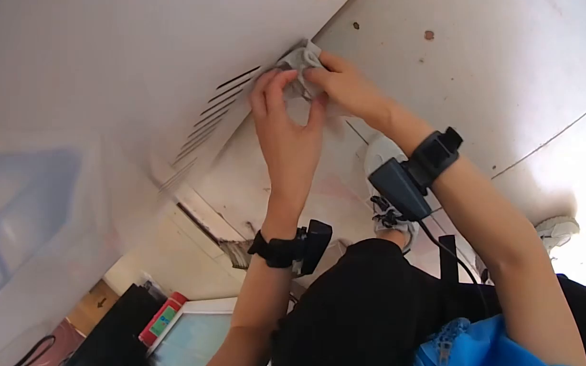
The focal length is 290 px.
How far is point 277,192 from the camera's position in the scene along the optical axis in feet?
1.122

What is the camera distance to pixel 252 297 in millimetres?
327

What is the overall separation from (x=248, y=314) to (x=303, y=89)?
288 millimetres

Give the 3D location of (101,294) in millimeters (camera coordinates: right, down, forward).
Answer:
(-2010, 1208, 2440)

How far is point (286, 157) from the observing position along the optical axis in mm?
325

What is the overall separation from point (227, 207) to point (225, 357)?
567 mm

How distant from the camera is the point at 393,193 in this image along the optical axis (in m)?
0.286

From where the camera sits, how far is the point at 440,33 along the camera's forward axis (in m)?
0.357

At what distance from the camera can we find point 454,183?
0.251m

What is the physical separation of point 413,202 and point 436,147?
6.0 centimetres

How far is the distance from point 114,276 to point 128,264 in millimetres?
422

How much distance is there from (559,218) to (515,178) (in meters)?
0.149

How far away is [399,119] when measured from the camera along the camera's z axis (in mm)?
277

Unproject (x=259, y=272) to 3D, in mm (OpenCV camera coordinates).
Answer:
(-40, 108, 341)

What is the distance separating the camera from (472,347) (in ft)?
0.603

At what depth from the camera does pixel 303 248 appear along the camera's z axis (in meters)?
0.371

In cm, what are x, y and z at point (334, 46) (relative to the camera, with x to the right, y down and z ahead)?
(6.7, -22.3, 44.1)

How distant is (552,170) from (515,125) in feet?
0.406
